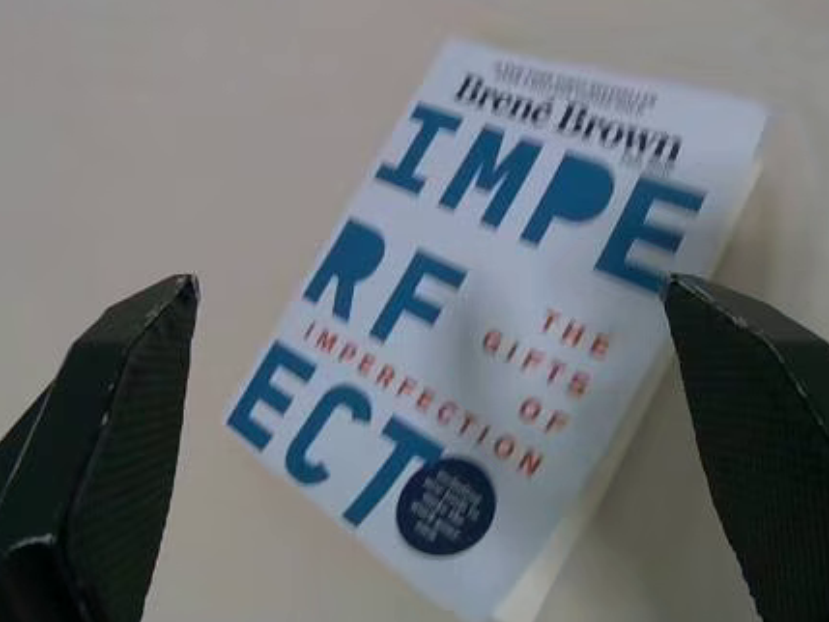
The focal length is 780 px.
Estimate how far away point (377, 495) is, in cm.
28.7
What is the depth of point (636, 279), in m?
0.278
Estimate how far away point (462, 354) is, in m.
0.299
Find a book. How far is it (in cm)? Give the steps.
Position in the image: (449, 387)
Opposite edges: (365, 543), (622, 76)
Size in the image = sqrt((622 - 365)^2 + (543 - 76)^2) = 533 px
Actual size ≈ 20.7 cm
Distance = focal length * actual size / size in the image = 780 * 20.7 / 533 = 30.3 cm
